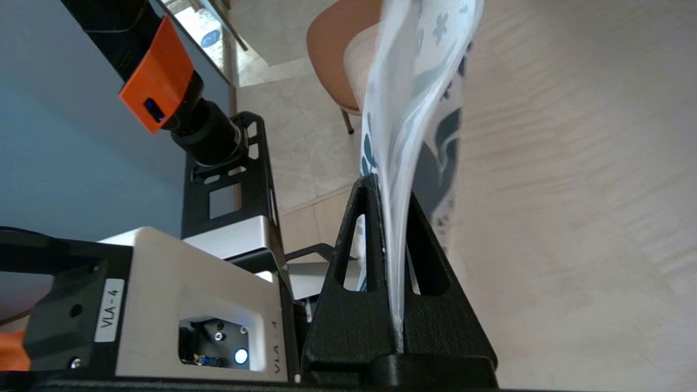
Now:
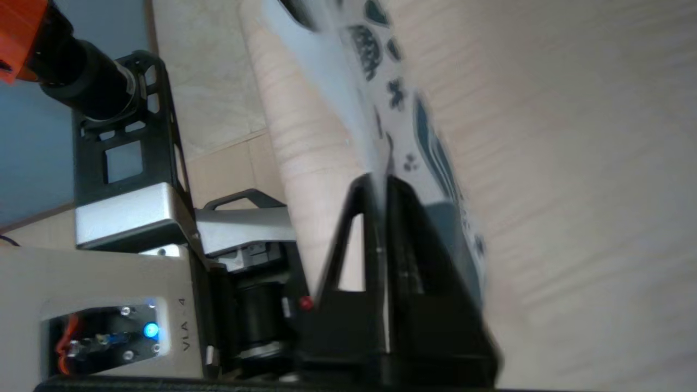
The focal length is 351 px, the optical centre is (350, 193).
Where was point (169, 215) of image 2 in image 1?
[264, 244]
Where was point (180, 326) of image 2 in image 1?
[273, 348]
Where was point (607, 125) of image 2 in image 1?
out of view
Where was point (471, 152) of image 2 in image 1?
[577, 140]
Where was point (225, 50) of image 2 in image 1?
[296, 127]
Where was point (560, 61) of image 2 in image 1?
[653, 59]
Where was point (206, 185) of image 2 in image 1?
hidden
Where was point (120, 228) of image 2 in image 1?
[220, 256]
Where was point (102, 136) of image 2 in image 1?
[208, 180]
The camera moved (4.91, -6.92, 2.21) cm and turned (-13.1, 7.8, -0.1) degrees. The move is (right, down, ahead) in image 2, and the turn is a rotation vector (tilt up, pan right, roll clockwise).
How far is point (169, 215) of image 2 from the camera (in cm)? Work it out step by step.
Same point in image 1: (264, 244)
Lens distortion: small
Without the rotation = (264, 244) rotated by (13.1, -7.8, 0.1) degrees = (212, 163)
Parallax in y = 163 - 215 = -52 px
Pixels from centre = 163 - 193 = -30 px
Depth = (focal length · move down - pixels from centre · move ahead) / parallax = (351 · (-6.92) - (-30) · 2.21) / (-52) = (-2428.92 - (-66.3)) / (-52) = -2362.62 / (-52) = 45.4 cm
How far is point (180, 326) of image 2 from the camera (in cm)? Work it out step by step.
Same point in image 1: (273, 348)
Lens distortion: small
Without the rotation = (273, 348) rotated by (13.1, -7.8, 0.1) degrees = (228, 263)
Parallax in y = 263 - 326 = -63 px
Pixels from centre = 263 - 193 = 70 px
Depth = (focal length · move down - pixels from centre · move ahead) / parallax = (351 · (-6.92) - 70 · 2.21) / (-63) = (-2428.92 - 154.7) / (-63) = -2583.62 / (-63) = 41.0 cm
